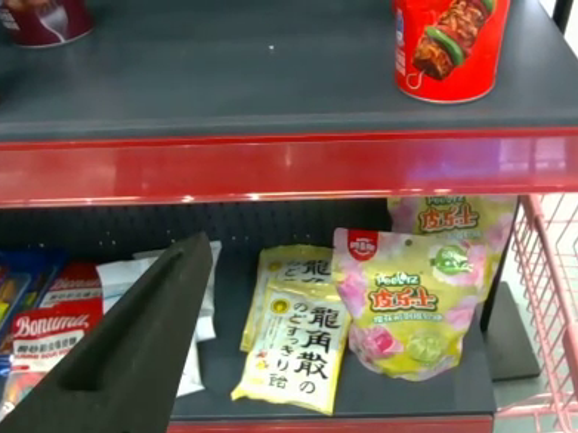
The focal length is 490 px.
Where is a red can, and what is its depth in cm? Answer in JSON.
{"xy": [450, 30], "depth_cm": 27.4}
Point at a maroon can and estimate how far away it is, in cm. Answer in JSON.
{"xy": [45, 22], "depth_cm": 37.8}
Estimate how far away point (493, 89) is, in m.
0.32
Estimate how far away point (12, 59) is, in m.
0.38
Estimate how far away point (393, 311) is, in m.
0.57
